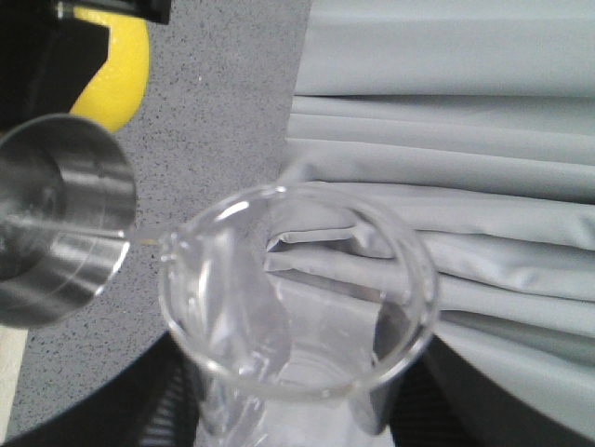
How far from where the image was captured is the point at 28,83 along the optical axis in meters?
0.110

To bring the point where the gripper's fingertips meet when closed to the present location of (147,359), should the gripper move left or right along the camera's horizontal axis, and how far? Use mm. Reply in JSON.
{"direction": "left", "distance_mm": 30}

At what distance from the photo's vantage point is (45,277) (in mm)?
108

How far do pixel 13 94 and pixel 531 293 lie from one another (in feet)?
1.555

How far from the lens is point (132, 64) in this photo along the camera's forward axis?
22.1cm

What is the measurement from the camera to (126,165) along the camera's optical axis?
11.2 cm

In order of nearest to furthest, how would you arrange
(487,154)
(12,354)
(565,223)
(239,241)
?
(239,241) < (12,354) < (565,223) < (487,154)

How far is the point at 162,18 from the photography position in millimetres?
159

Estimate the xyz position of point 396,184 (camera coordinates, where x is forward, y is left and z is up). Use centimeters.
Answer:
(54.1, -11.3, 3.4)

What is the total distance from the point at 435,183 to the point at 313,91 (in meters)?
0.194

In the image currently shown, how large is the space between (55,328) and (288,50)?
0.394 metres

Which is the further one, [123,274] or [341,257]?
[123,274]

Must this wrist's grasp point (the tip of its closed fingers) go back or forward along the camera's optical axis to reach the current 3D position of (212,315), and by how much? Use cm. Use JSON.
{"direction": "back", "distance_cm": 2.4}

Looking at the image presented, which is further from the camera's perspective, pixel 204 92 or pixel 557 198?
pixel 557 198

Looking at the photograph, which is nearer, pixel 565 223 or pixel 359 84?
pixel 565 223

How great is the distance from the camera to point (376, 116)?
0.555 metres

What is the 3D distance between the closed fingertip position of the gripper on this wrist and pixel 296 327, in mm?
13

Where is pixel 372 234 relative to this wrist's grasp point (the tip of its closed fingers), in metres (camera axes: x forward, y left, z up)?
(0.007, -0.019, 0.026)

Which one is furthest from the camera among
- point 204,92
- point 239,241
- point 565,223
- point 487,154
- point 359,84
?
point 359,84

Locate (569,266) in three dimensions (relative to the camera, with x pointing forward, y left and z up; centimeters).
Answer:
(45.6, -26.6, -5.3)

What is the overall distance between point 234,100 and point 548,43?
0.332m

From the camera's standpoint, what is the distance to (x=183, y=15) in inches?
14.55

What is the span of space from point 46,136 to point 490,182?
46.8 centimetres

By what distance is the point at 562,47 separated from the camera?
47.3cm

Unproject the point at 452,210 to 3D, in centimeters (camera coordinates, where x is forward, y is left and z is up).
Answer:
(48.3, -16.0, 0.3)

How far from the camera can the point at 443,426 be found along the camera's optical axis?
0.071 metres

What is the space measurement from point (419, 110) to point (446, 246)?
6.75 inches
